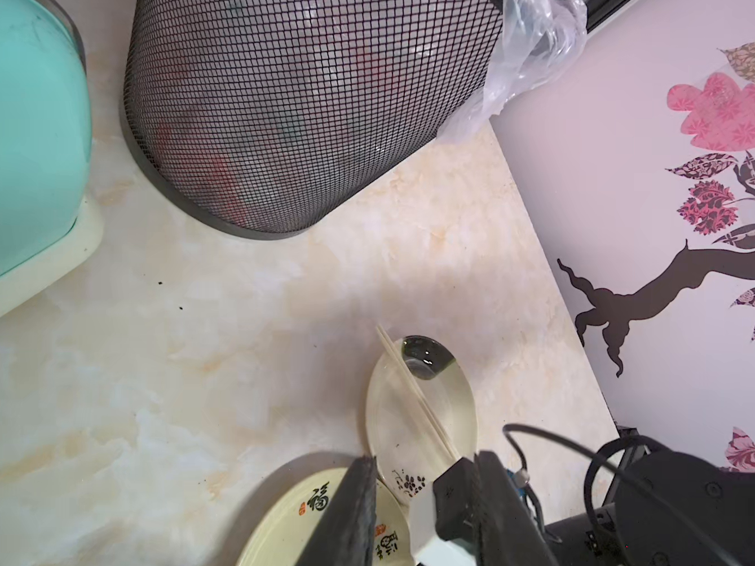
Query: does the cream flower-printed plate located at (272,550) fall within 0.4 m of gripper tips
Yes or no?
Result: Yes.
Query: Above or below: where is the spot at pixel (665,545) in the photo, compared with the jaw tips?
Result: Below.
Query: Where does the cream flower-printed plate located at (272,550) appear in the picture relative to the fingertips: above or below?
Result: Below.
